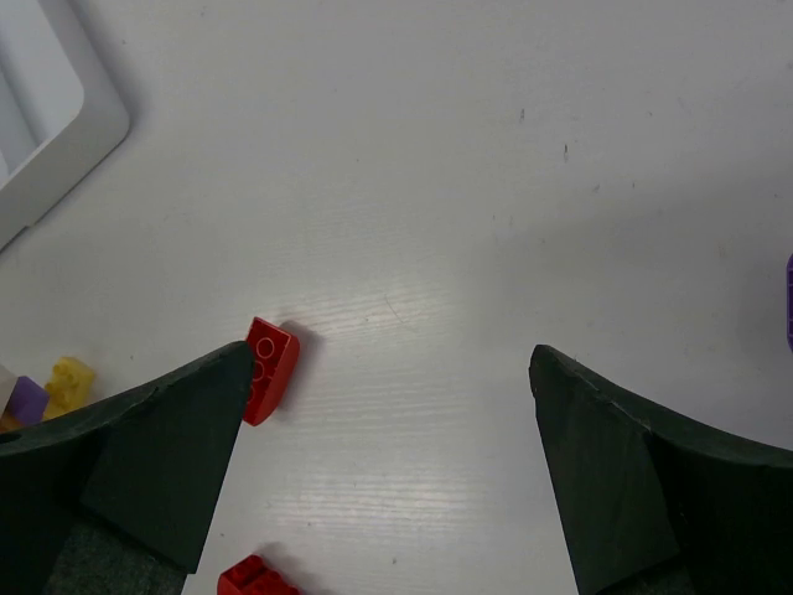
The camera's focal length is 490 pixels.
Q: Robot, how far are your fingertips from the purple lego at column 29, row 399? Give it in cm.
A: 33.2 centimeters
